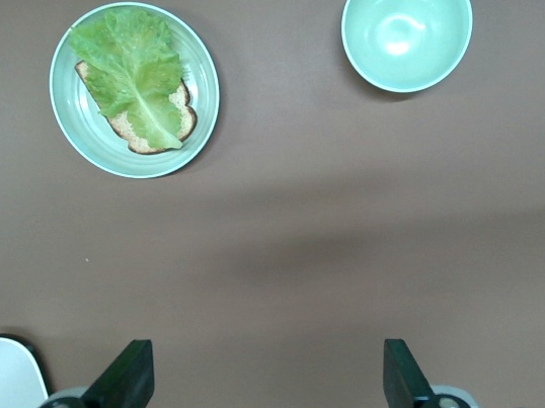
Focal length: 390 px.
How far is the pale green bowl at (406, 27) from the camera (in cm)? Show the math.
Physical size ≈ 13.5 cm
Edges: (341, 24), (471, 24)
Size in the image = 471 - 341 = 130 px
Depth = focal length * physical size / size in the image = 390 * 13.5 / 130 = 40.5 cm
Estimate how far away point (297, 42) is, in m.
0.46
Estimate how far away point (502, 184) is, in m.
0.49
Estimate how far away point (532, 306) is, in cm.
51.8
